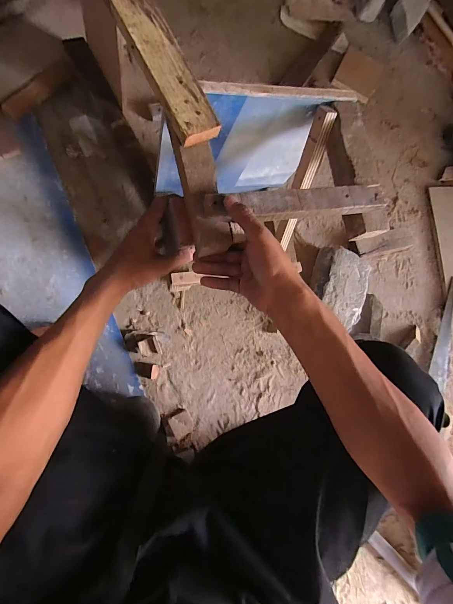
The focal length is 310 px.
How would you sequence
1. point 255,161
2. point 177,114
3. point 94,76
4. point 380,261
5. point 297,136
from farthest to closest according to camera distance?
1. point 380,261
2. point 94,76
3. point 255,161
4. point 297,136
5. point 177,114

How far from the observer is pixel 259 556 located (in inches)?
14.50

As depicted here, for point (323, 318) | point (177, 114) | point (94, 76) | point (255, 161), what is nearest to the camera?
point (323, 318)

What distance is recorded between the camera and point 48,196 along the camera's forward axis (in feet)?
2.15

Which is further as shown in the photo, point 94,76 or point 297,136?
point 94,76

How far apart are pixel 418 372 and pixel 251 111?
0.41m

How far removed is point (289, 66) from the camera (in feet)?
2.69

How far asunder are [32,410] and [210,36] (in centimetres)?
95.5

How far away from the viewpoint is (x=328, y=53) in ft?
2.75

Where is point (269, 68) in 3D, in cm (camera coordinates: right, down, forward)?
(11.3, -61.6, 81.5)

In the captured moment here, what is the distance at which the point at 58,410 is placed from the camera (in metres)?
0.30

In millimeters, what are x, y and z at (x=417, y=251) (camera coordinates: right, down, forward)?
(518, -137, 838)

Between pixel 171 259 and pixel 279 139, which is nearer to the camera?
pixel 171 259

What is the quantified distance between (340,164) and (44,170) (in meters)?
0.60

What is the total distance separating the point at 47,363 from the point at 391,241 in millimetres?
803

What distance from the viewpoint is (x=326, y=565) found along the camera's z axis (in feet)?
1.18

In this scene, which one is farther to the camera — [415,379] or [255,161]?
[255,161]

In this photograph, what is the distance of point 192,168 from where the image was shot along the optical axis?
369mm

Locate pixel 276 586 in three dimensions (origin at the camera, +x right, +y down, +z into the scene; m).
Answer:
(0.057, 0.327, 0.355)

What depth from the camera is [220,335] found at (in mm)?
698

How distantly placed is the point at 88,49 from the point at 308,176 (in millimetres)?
537

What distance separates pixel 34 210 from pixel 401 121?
1.00 meters

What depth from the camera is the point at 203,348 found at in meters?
0.69
